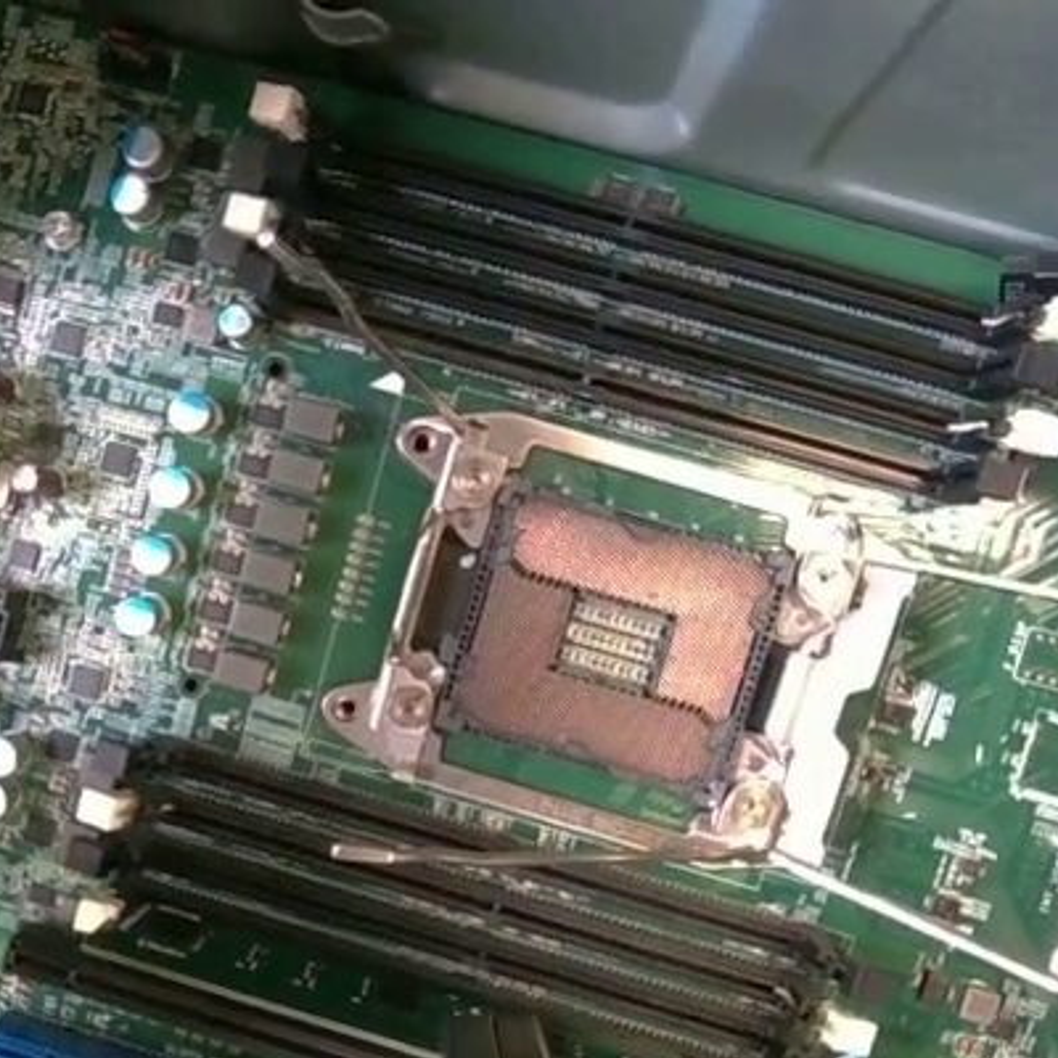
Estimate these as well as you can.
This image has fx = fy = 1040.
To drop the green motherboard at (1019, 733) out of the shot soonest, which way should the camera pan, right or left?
Left

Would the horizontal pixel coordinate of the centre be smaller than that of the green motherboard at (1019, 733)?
Yes

